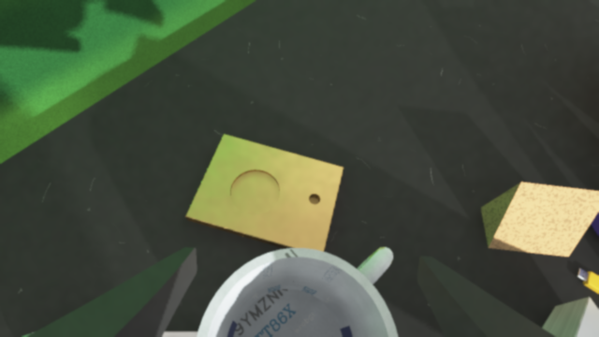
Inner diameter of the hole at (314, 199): 0.9 cm
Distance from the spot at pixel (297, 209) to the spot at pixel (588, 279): 23.7 cm
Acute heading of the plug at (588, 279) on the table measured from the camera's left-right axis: 36 degrees
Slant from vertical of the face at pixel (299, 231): 90 degrees
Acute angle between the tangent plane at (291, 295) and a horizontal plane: 0 degrees
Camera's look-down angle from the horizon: 62 degrees
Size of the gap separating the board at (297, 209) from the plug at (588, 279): 20.1 cm
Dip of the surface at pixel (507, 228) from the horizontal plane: 56 degrees
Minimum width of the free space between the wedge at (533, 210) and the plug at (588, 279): 1.0 cm
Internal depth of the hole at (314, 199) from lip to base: 0.8 cm
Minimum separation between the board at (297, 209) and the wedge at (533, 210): 12.4 cm
